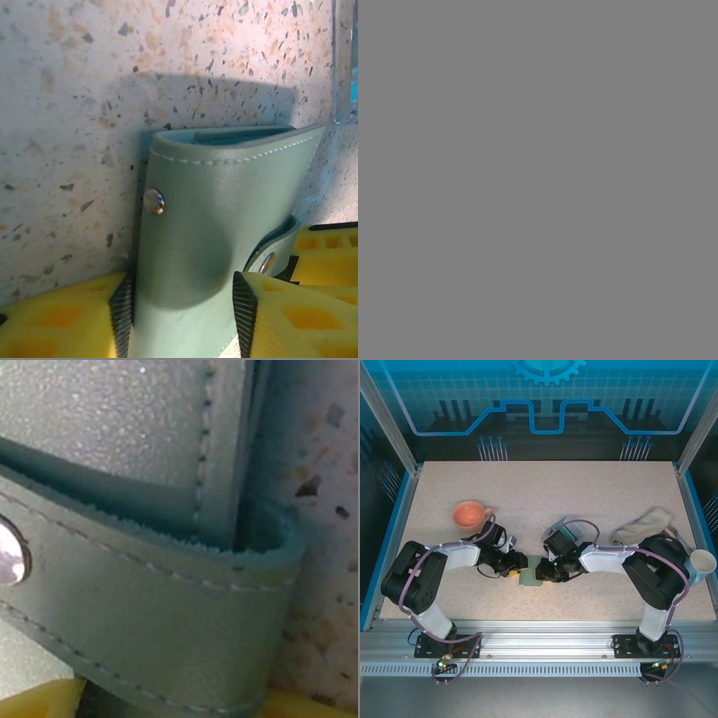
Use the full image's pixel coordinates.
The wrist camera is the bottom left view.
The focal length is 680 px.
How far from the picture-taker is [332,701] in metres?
0.086

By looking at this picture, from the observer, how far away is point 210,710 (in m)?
0.076

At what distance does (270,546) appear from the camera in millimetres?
74

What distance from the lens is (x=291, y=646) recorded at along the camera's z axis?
3.40 inches

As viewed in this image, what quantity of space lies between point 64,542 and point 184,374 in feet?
0.077

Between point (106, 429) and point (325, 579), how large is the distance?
0.031m

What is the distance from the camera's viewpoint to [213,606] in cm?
6.9

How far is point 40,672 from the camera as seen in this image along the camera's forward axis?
93mm

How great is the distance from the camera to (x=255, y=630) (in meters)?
0.071

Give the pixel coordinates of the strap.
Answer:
(107, 602)

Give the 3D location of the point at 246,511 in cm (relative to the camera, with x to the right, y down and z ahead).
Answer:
(0.8, -0.3, 7.7)

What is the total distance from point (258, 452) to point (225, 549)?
0.047ft

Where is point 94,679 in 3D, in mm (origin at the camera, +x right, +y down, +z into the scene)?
(-10, 16, 82)

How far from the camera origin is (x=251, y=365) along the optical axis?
6.1cm
